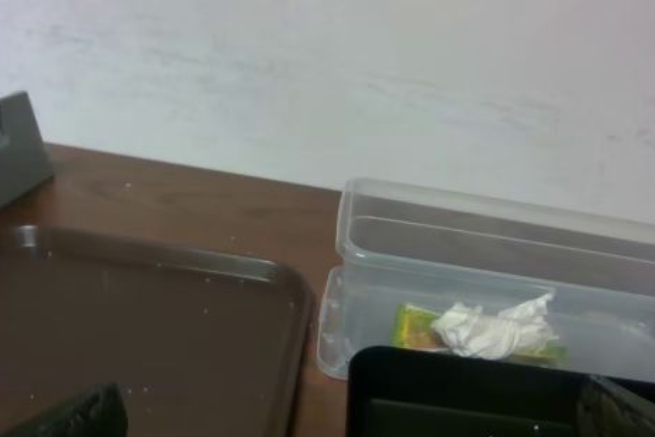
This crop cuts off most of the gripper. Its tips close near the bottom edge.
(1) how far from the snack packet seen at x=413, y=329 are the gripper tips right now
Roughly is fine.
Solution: Around 9 inches
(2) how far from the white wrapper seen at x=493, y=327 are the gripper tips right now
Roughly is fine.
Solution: Around 9 inches
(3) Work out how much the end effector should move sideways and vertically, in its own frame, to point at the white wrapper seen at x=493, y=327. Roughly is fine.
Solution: 4 inches right, then 4 inches down
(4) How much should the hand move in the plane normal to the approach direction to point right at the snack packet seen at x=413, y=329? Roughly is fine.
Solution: 2 inches right, then 4 inches down
